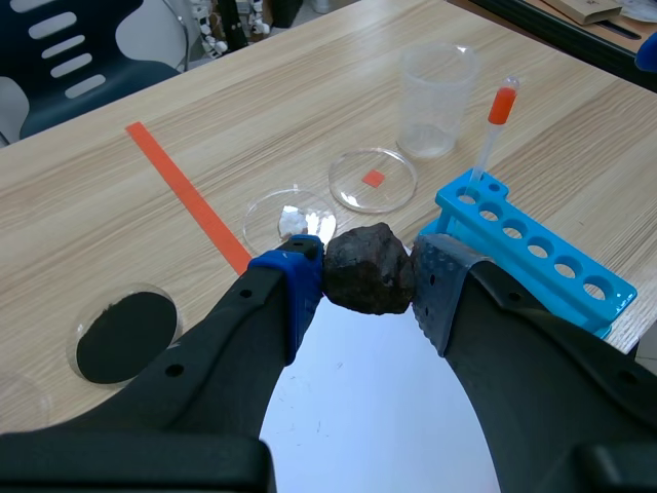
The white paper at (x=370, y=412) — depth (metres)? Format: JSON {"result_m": 0.293}
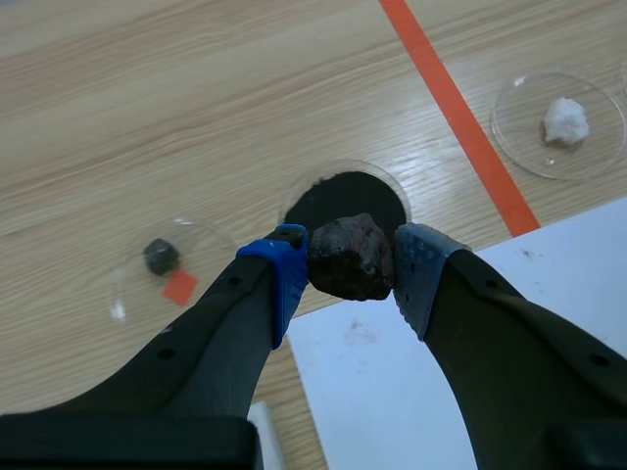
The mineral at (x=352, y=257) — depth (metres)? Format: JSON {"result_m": 0.129}
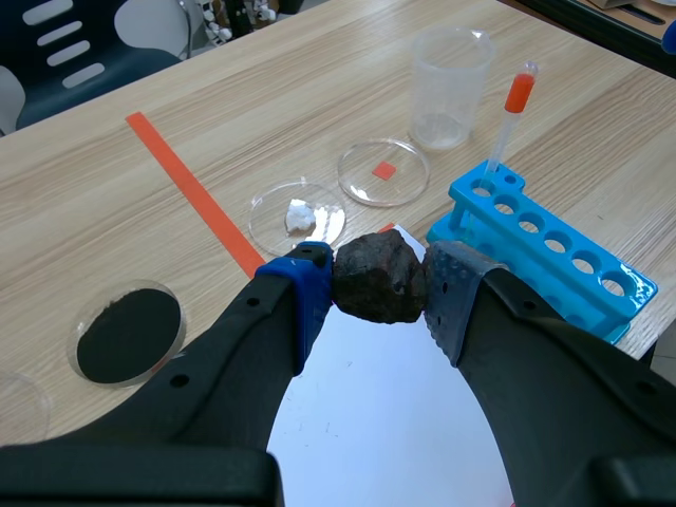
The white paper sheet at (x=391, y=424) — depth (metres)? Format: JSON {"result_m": 0.288}
